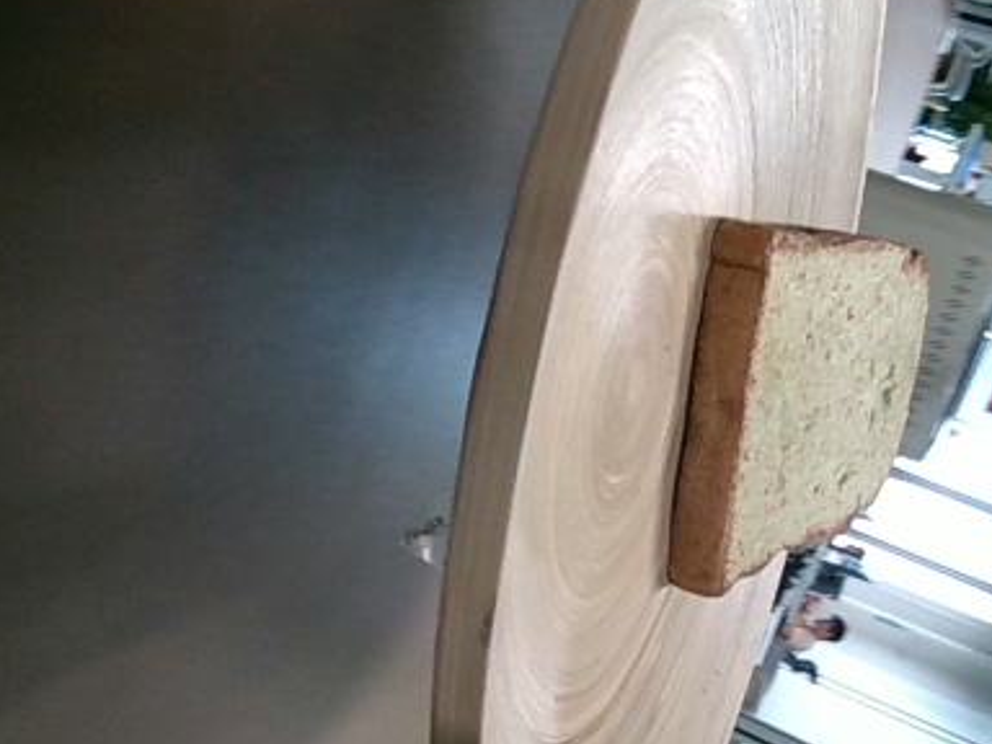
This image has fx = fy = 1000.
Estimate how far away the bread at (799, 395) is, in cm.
25.0
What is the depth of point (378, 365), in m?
0.274
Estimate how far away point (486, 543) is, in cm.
12.3
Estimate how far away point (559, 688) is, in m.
0.200
